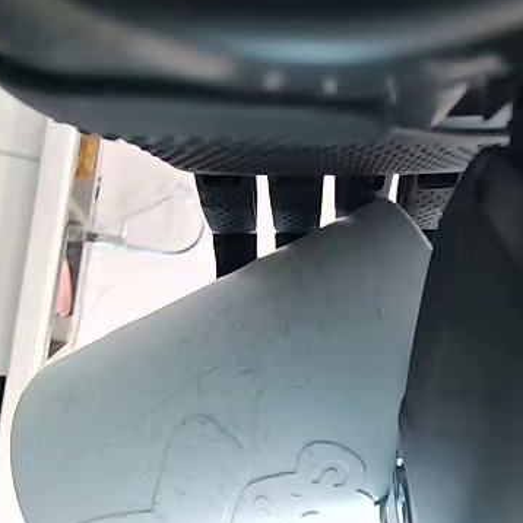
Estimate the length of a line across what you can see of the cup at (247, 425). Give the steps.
Actual span ≈ 5.1 cm
Edges: (184, 297), (294, 519)
Span in pixels = √((294 − 184)² + (519 − 297)²) = 248 px
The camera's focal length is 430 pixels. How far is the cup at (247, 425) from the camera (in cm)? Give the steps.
Distance from the camera = focal length × actual span ÷ span in pixels = 430 × 5.1 ÷ 248 = 8.8 cm
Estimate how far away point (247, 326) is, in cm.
8.7
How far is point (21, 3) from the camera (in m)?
0.04
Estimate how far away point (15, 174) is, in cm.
80.7
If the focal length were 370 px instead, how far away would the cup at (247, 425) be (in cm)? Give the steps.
Distance from the camera = focal length × actual span ÷ span in pixels = 370 × 5.1 ÷ 248 = 7.6 cm
